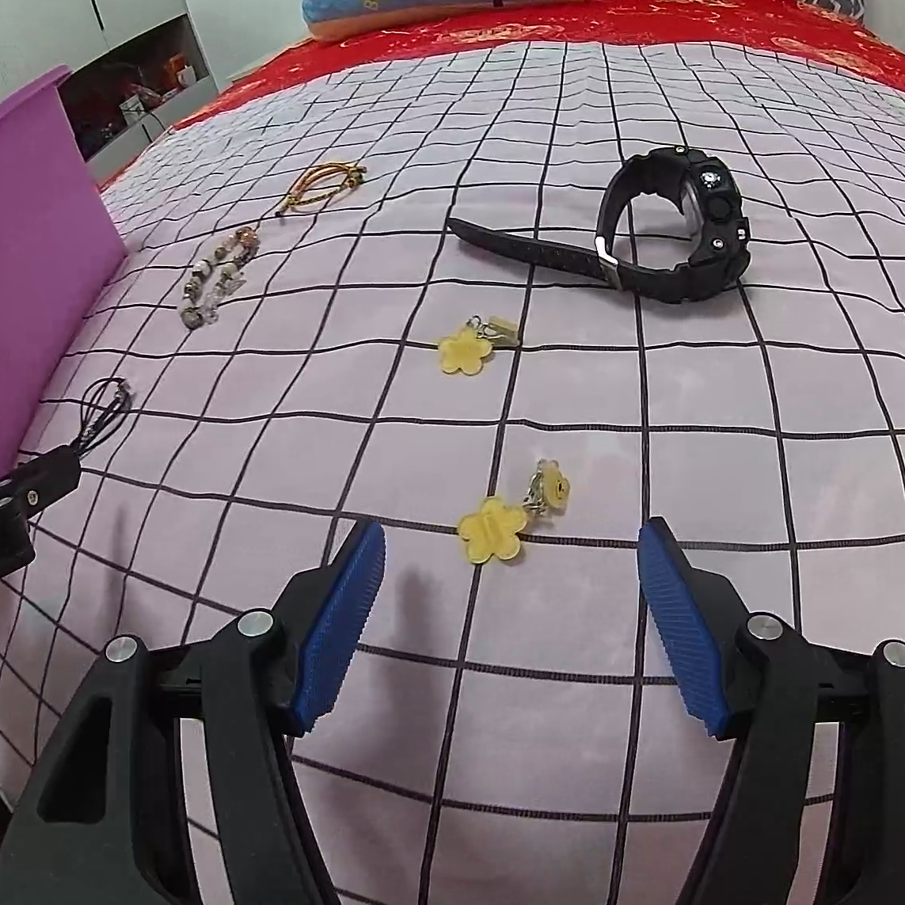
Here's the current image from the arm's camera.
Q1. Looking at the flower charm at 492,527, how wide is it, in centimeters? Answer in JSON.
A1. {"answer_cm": 2.0}

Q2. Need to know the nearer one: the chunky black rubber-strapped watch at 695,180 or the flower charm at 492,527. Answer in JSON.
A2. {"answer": "flower charm"}

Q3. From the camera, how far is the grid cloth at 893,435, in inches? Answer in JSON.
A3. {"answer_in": 5.4}

